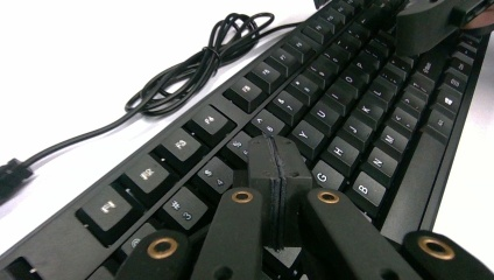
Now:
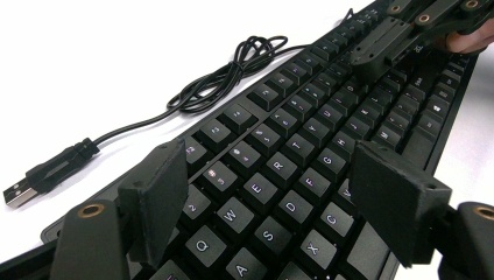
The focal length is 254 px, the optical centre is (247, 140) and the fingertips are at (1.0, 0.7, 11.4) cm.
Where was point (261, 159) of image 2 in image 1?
[238, 179]
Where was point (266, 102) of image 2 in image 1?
[246, 101]
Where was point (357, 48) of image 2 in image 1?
[357, 26]
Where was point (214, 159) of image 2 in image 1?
[178, 184]
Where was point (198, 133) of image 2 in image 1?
[159, 149]
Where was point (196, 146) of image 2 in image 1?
[155, 167]
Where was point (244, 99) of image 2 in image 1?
[219, 99]
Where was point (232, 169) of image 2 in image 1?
[202, 197]
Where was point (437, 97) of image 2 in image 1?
[448, 86]
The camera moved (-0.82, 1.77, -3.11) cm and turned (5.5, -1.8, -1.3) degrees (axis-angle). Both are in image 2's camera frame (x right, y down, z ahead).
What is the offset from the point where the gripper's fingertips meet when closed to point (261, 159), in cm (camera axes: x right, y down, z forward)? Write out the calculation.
Match in image 1: (238, 179)
Lens distortion: small
With the camera's turn undone = (238, 179) rotated by (-5.5, 1.8, 1.3) degrees = (245, 204)
Parallax in y = 204 - 159 = 45 px
Pixels from centre = 204 - 140 = 64 px
Depth = (focal length · move down - pixels from centre · move ahead) / parallax = (254 · 1.77 - 64 · (-3.11)) / 45 = (449.58 - (-199.04)) / 45 = 648.62 / 45 = 14.4 cm
Right of the camera = (x - centre x) · depth / focal length = (261 - 247) · 14.4 / 254 = 0.8 cm
Down from the camera = (y - centre y) · depth / focal length = (159 - 140) · 14.4 / 254 = 1.1 cm
Offset = (right, down, depth) - fingertips = (0.8, 1.1, 14.4) - (1.0, 0.7, 11.4) = (-0.2, 0.4, 3.0) cm
Between the fingers? no
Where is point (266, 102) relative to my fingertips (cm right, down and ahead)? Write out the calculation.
Match in image 1: (246, 101)
Lens distortion: small
With the camera's turn undone = (246, 101) rotated by (-5.5, 1.8, 1.3) degrees = (255, 126)
Parallax in y = 126 - 102 = 24 px
Pixels from centre = 126 - 140 = -14 px
Depth = (focal length · move down - pixels from centre · move ahead) / parallax = (254 · 1.77 - (-14) · (-3.11)) / 24 = (449.58 - 43.54) / 24 = 406.04 / 24 = 16.9 cm
Right of the camera = (x - centre x) · depth / focal length = (266 - 247) · 16.9 / 254 = 1.3 cm
Down from the camera = (y - centre y) · depth / focal length = (102 - 140) · 16.9 / 254 = -2.5 cm
Offset = (right, down, depth) - fingertips = (1.3, -2.5, 16.9) - (1.0, 0.7, 11.4) = (0.3, -3.2, 5.5) cm
Between the fingers? no
